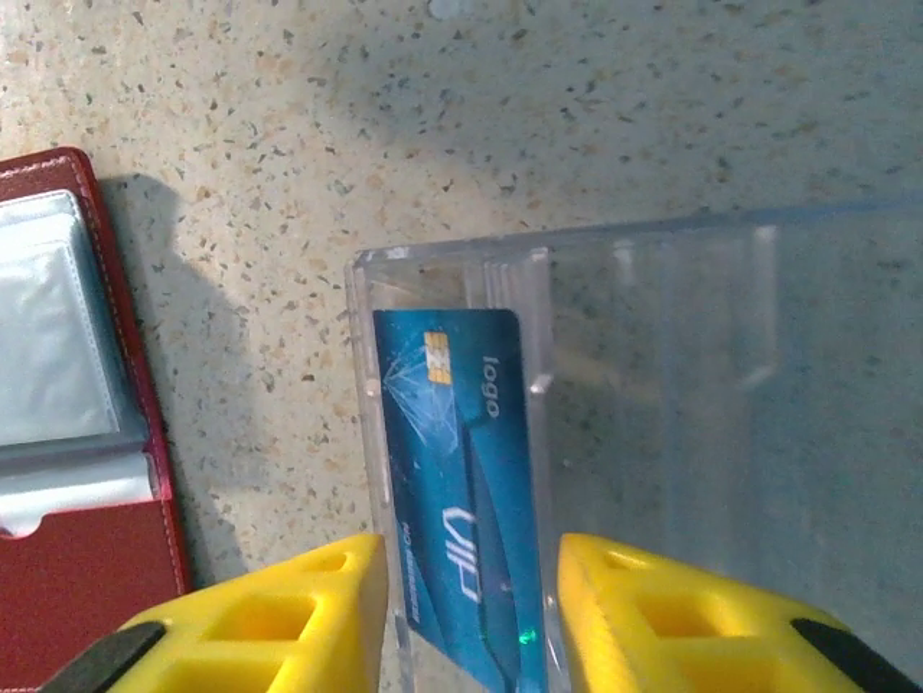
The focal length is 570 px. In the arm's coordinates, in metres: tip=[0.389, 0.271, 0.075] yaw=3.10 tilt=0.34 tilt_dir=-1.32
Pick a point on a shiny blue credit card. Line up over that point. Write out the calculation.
Shiny blue credit card: pixel (450, 478)
Going straight down, the gripper lands at: (481, 511)
Offset right in the picture ≈ -0.007 m
Offset up in the picture ≈ 0.004 m
Picture right, in the arm's axes = (cos(yaw), sin(yaw)) = (cos(3.10), sin(3.10)) = (-0.999, 0.042)
Picture up, in the arm's axes = (-sin(yaw), cos(yaw)) = (-0.042, -0.999)
Move = offset right × picture right + offset up × picture up = -0.007 × (-0.999, 0.042) + 0.004 × (-0.042, -0.999) = (0.007, -0.004) m
New position = tip + move = (0.389, 0.271) + (0.007, -0.004) = (0.396, 0.267) m
Distance to move = √(0.007² + (-0.004)²) = 0.008 m
Lined up to begin with (within 0.02 m)? 0.008 < 0.02, so yes
